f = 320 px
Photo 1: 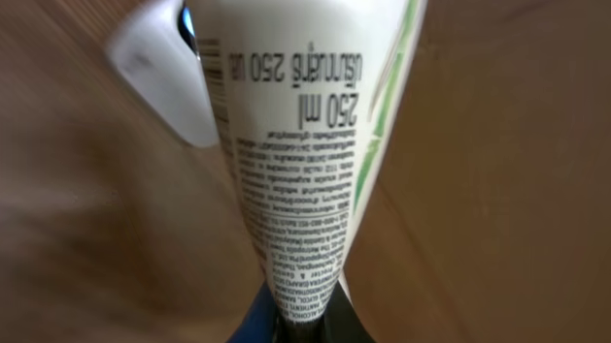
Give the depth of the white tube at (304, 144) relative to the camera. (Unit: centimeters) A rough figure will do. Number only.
6

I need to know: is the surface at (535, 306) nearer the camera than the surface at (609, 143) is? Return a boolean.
False

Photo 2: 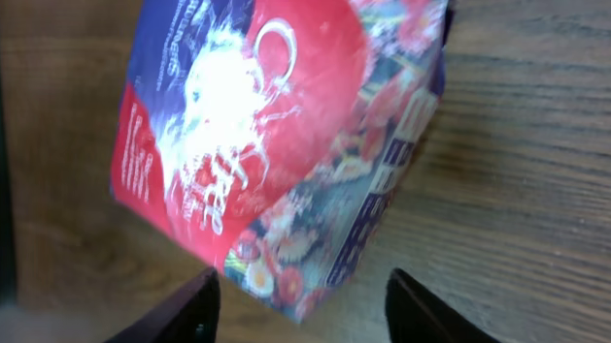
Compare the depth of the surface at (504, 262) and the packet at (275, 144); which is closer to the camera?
packet at (275, 144)

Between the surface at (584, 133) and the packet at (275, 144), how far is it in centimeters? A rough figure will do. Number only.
11

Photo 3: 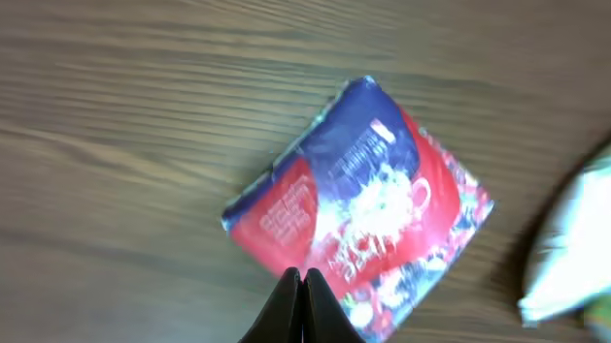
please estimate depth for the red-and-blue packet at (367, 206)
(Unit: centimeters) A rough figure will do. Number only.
18

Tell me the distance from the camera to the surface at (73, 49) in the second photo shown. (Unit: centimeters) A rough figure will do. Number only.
24

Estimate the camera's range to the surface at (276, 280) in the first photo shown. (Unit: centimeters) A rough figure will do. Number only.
7

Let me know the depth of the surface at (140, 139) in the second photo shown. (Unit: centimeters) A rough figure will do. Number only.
13

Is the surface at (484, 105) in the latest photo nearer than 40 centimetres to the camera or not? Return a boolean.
True

